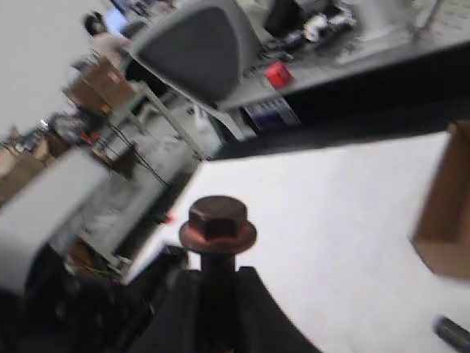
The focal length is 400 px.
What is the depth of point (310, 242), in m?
0.528
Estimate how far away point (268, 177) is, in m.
0.715
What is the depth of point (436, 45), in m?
0.534
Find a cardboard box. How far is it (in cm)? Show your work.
Pixel: (101, 88)
Edges: (82, 107), (121, 73)
Span in pixels = sqrt((121 - 82)**2 + (107 - 73)**2) = 52 px
Real span ~ 26.5 cm
Distance = focal length * real span / span in pixels = 400 * 26.5 / 52 = 203.8 cm
